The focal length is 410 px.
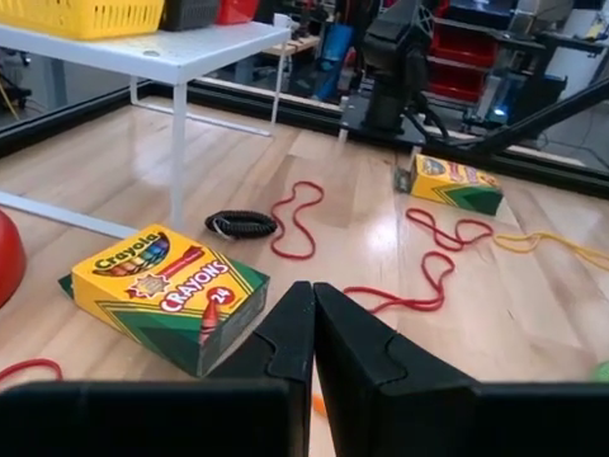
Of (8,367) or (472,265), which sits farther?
(472,265)

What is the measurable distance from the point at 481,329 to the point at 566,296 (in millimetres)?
114

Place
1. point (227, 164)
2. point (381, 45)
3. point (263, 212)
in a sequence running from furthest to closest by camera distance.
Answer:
point (381, 45)
point (227, 164)
point (263, 212)

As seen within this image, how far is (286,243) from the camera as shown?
34.7cm

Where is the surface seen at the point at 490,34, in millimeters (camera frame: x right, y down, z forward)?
(1466, -1533, 3351)

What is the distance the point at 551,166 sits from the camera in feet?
2.048

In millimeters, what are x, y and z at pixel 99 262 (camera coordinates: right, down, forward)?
(-124, 20, 240)

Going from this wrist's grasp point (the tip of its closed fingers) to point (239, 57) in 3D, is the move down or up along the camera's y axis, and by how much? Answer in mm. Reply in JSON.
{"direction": "up", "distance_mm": 160}

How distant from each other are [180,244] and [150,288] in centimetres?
4.9

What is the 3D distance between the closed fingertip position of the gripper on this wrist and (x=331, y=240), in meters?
0.257

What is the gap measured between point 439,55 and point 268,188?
3662mm

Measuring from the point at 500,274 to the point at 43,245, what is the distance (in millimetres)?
370

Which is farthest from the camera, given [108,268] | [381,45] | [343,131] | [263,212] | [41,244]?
[343,131]

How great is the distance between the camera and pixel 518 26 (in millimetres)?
3404

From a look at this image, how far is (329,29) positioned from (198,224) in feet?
10.787

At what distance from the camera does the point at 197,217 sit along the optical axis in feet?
1.162

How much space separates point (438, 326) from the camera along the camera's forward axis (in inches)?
11.54

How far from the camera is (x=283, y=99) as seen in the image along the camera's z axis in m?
0.667

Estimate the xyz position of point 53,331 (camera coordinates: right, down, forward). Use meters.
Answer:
(-0.142, 0.059, 0.221)

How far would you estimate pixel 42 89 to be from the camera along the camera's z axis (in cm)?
262.0

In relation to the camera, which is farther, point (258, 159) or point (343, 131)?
point (343, 131)

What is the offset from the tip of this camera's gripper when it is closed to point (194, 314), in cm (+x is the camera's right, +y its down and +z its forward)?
(-6.2, 2.6, 10.8)

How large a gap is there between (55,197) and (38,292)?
126 millimetres

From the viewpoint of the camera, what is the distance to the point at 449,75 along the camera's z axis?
362.9 cm

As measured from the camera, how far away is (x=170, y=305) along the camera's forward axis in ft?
0.724

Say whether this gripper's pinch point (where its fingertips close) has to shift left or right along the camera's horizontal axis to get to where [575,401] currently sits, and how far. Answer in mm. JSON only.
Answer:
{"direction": "right", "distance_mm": 21}

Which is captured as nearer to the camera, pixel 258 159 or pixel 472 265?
pixel 472 265
